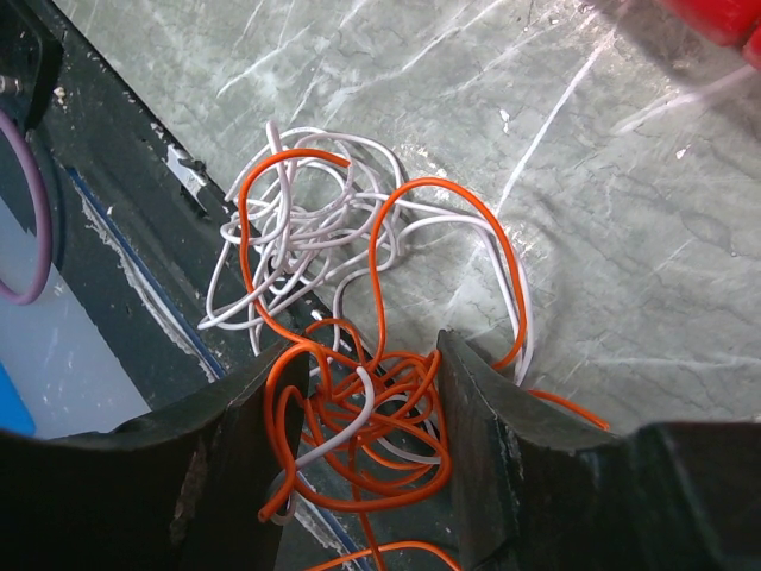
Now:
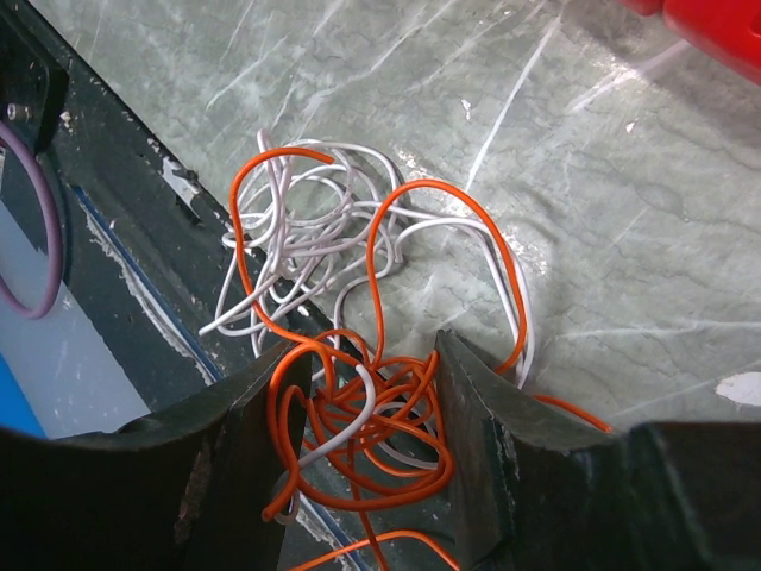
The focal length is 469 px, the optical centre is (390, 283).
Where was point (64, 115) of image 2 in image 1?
[58, 91]
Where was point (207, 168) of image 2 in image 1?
[216, 159]
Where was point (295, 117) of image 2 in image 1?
[316, 113]
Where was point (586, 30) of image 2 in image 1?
[642, 47]
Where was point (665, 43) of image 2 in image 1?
[726, 68]
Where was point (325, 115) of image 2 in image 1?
[348, 114]
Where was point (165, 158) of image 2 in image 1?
[170, 145]
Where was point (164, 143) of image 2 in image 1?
[169, 129]
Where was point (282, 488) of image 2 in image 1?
on the gripper
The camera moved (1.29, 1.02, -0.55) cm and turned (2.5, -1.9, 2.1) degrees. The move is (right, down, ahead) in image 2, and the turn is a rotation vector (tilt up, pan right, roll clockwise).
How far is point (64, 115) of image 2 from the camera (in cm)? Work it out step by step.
Same point in image 1: (58, 91)
Lens distortion: small
With the camera's turn undone = (58, 91) rotated by (-2.5, 1.9, -2.1) degrees = (80, 130)
Shift in x = 80 - 64 = 16 px
Pixels from centre = 80 - 390 = -310 px
Depth = (focal length * move right - pixels from centre * move ahead) / shift = (469 * 1.29 - (-310) * (-0.55)) / 16 = (605.01 - 170.5) / 16 = 434.51 / 16 = 27.2 cm
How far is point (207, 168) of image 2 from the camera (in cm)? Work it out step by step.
Same point in image 1: (216, 159)
Lens distortion: small
With the camera's turn undone = (216, 159) rotated by (-2.5, 1.9, -2.1) degrees = (231, 188)
Shift in x = 231 - 207 = 24 px
Pixels from centre = 231 - 390 = -159 px
Depth = (focal length * move right - pixels from centre * move ahead) / shift = (469 * 1.29 - (-159) * (-0.55)) / 24 = (605.01 - 87.45) / 24 = 517.56 / 24 = 21.6 cm
